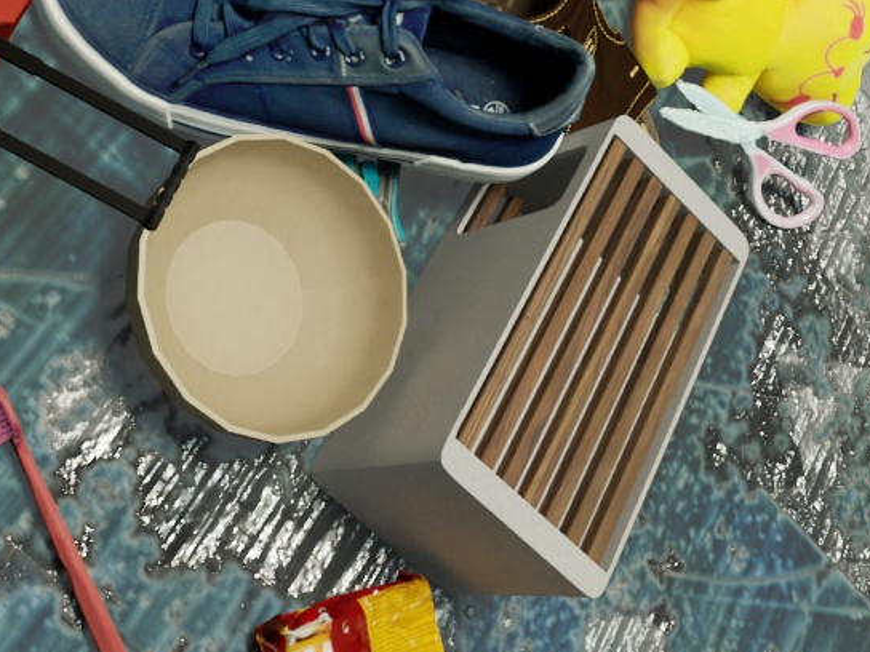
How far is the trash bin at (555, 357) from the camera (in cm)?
78.9
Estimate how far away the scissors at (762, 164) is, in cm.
97.2
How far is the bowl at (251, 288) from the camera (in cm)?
73.6
